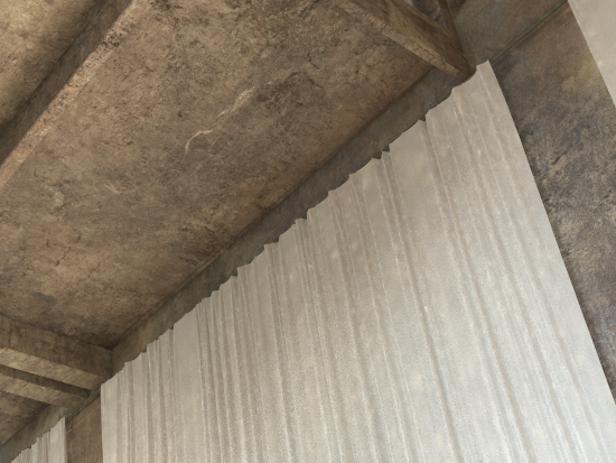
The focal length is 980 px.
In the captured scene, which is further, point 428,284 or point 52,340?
point 52,340

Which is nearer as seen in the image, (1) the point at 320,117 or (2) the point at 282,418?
(2) the point at 282,418

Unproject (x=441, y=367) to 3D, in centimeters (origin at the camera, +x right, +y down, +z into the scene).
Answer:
(130, 132, 968)

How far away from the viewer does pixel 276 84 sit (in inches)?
449

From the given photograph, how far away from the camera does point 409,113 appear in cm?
1162

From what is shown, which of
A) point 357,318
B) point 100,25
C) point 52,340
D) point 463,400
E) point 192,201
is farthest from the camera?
point 52,340

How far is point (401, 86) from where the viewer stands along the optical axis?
38.5ft

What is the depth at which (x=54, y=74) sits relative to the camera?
10595 millimetres

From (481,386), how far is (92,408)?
7765mm

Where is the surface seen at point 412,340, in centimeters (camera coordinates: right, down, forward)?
(106, 111, 1007)

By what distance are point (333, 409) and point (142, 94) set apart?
4.14 m

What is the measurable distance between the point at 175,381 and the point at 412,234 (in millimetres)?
4352

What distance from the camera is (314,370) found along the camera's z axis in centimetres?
1107

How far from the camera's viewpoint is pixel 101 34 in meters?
9.90

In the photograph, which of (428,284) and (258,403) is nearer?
(428,284)

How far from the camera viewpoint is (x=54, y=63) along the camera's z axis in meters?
10.7

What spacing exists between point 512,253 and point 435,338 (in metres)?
1.14

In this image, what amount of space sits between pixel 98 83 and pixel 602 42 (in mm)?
5268

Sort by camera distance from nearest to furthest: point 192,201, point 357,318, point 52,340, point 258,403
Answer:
1. point 357,318
2. point 258,403
3. point 192,201
4. point 52,340

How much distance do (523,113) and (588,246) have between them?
180 centimetres

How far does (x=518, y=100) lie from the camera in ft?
34.0

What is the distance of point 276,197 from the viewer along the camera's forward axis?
1293cm

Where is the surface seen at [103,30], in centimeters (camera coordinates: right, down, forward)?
(-206, -201, 988)
